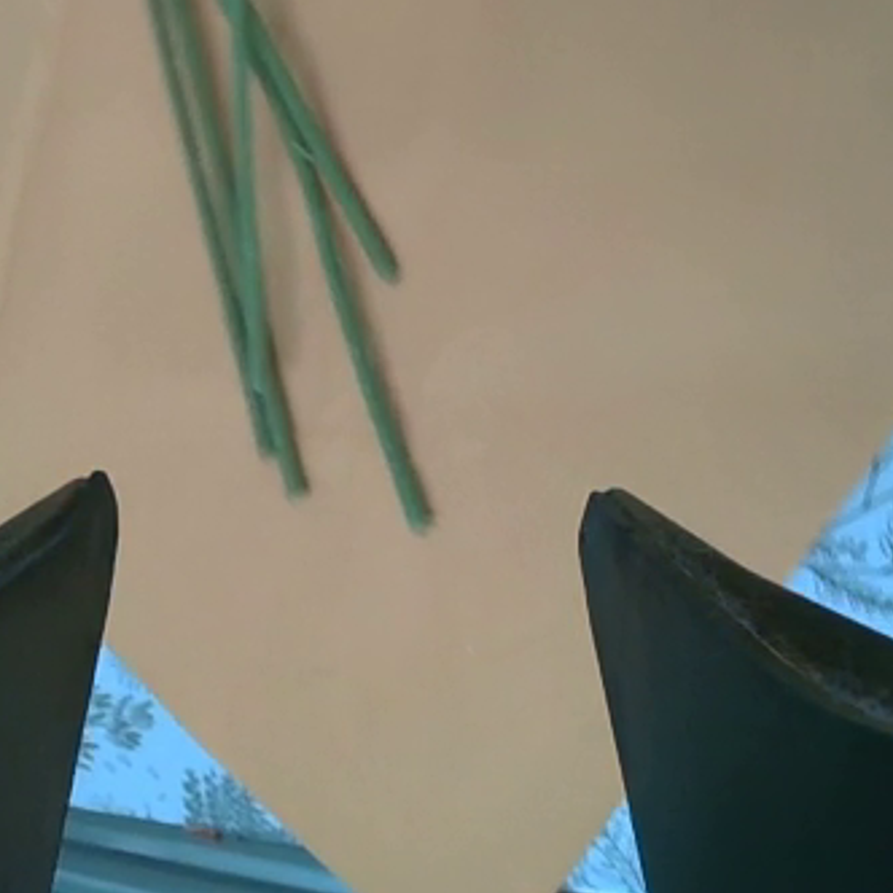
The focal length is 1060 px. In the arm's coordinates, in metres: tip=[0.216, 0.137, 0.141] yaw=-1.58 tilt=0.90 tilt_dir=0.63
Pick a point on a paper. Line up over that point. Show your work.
Paper: pixel (714, 52)
Going straight down, the gripper lands at: (680, 374)
Offset right in the image ≈ 0.003 m
Offset up in the image ≈ 0.073 m
Image right, in the arm's axes = (cos(yaw), sin(yaw)) = (cos(-1.58), sin(-1.58)) = (-0.009, -1.000)
Image up, in the arm's axes = (-sin(yaw), cos(yaw)) = (1.000, -0.009)
Move = offset right × image right + offset up × image up = 0.003 × (-0.009, -1.000) + 0.073 × (1.000, -0.009) = (0.073, -0.004) m
New position = tip + move = (0.216, 0.137) + (0.073, -0.004) = (0.289, 0.133) m
Length of the move = √(0.073² + (-0.004)²) = 0.073 m
Lined up before moving (within 0.02 m)? 0.073 ≥ 0.02, so no
